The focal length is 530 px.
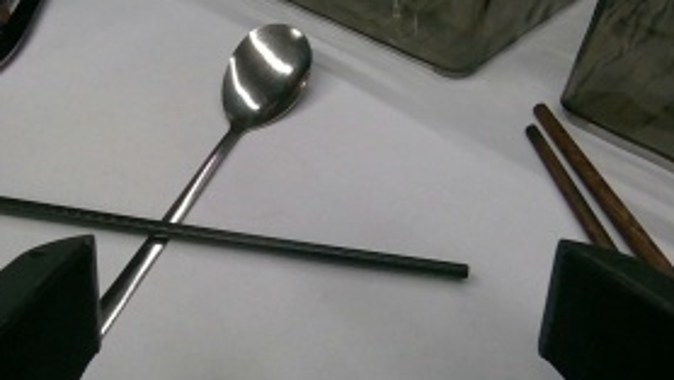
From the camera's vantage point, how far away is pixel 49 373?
67 mm

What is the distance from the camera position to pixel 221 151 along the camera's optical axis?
8.06 inches

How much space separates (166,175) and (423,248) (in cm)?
9.9

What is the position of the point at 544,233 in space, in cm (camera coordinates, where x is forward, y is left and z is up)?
(17.3, -6.4, -1.4)

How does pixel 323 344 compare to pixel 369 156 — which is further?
pixel 369 156

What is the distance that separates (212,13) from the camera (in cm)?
28.3

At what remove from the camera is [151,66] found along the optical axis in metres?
0.250

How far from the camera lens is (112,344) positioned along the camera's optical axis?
0.484ft

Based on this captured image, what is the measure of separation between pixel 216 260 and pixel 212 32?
146 mm

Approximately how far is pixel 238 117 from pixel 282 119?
0.018 m

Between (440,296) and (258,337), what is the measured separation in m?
0.054

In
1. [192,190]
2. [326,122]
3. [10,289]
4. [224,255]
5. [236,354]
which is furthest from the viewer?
[326,122]

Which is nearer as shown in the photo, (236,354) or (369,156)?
(236,354)

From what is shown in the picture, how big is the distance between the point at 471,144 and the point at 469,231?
42mm

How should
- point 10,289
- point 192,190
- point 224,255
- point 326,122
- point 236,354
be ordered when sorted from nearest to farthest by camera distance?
point 10,289 → point 236,354 → point 224,255 → point 192,190 → point 326,122

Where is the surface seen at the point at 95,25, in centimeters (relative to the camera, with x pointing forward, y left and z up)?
(28.2, 13.4, 9.2)

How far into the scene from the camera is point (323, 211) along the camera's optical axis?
182 mm

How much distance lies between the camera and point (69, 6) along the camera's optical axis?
0.983ft

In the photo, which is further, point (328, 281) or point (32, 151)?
point (32, 151)

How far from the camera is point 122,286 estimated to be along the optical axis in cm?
16.1

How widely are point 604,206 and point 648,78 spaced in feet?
0.142

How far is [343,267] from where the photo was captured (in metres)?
0.166

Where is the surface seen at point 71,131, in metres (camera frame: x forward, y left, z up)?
(0.217, 0.115, 0.026)
